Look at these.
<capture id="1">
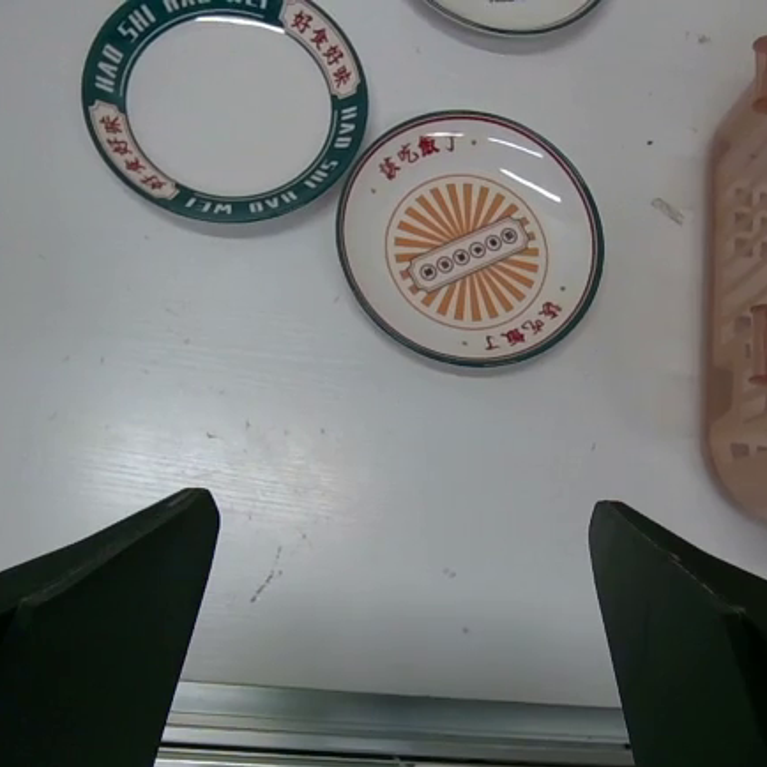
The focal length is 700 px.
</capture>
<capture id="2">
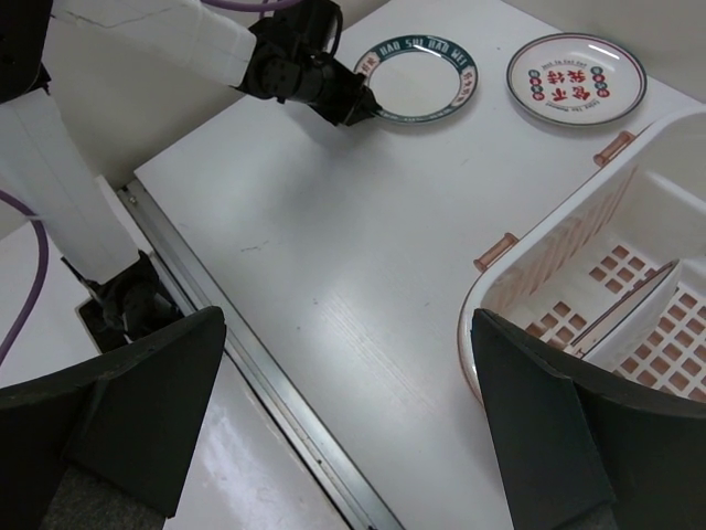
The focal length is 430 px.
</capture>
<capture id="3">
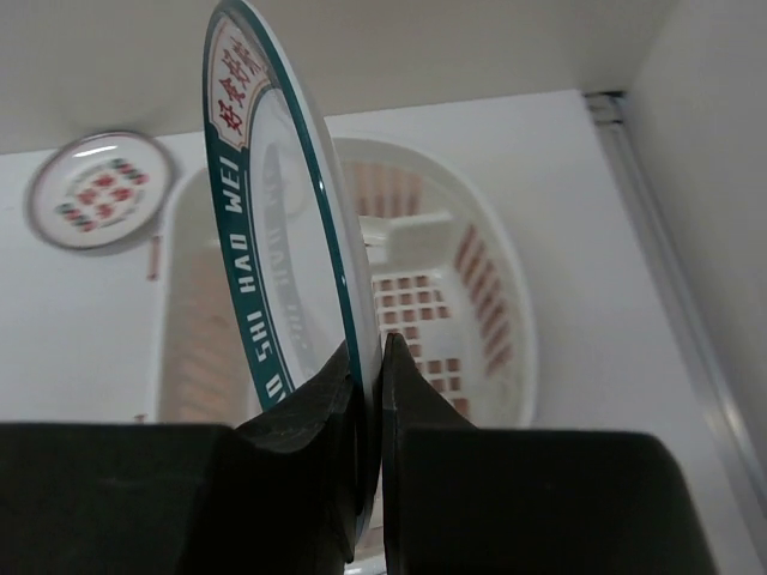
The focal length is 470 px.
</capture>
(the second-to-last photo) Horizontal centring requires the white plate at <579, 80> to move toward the left.
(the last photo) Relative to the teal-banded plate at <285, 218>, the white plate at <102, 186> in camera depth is farther.
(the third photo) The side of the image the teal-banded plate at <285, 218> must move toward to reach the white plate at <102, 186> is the left.
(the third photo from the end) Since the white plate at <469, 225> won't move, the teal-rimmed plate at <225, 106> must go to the right in the image to meet it.
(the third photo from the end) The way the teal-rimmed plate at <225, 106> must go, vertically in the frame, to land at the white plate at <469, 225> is down.
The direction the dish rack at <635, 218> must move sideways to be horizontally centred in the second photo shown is left.
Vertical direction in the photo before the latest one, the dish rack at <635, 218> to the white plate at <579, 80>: up.
